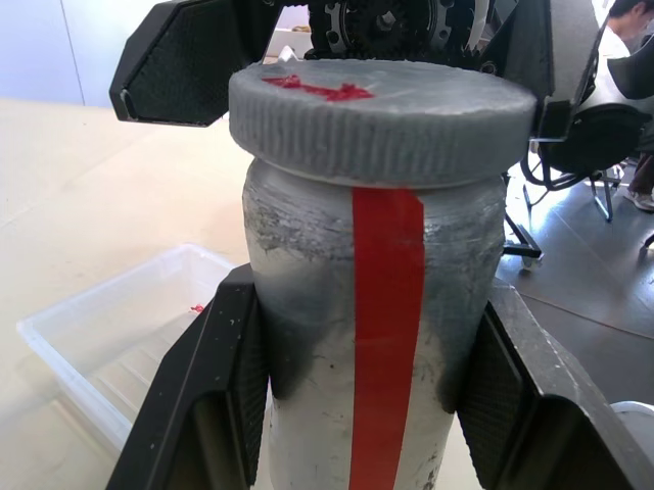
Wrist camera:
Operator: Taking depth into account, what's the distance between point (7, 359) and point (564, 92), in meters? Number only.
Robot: 0.266
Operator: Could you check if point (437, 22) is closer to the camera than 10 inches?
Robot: yes
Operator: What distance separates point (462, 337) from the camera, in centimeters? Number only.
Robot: 6.8
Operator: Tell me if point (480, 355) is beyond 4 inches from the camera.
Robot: no
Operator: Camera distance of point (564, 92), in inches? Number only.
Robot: 2.4
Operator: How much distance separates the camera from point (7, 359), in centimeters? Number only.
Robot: 20.9
